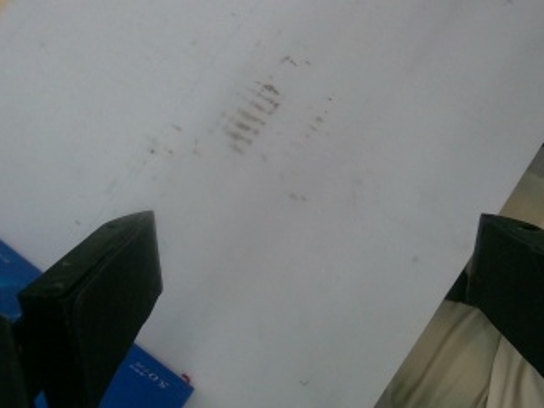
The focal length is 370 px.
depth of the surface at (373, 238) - 33.6 centimetres
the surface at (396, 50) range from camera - 35.9 centimetres
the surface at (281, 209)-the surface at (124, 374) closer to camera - the surface at (124, 374)
